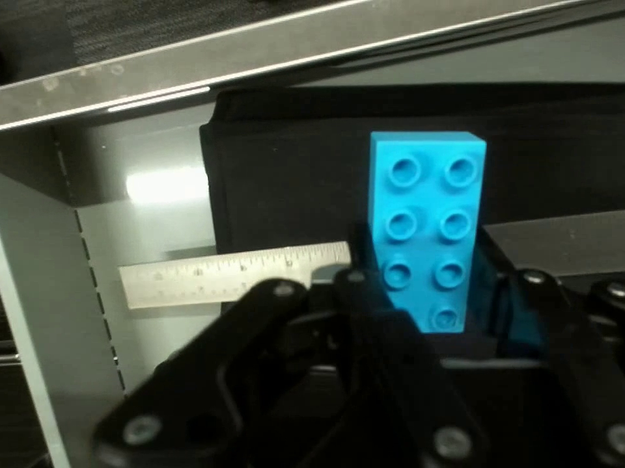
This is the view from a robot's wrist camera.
<question>Ranking the blue brick at (425, 211) and the point at (222, 267) by distance from the camera, which comes out farther?</question>
<answer>The point at (222, 267)</answer>
<question>Tell me if the ruler at (233, 274) is farther away than the point at (578, 399).</question>
<answer>Yep</answer>
<question>Depth estimate for the point at (380, 88), please. No need to be exact.</question>
<answer>10 inches</answer>
<question>camera to the point at (263, 243) distance pls
No need to be exact.</question>
<answer>10 inches</answer>
<question>Depth reading at the point at (114, 344)? No need to be exact.</question>
<answer>13 inches</answer>
<question>How far would I have to move to get from the blue brick at (425, 211) to the ruler at (233, 274) in a straight line? No need to be exact.</question>
<answer>5 inches</answer>
<question>I want to know how far the point at (133, 249) is from the camera. No need to be exact.</question>
<answer>12 inches</answer>
<question>How far does the point at (578, 399) sit from the point at (263, 243)? No need to be exact.</question>
<answer>8 inches</answer>
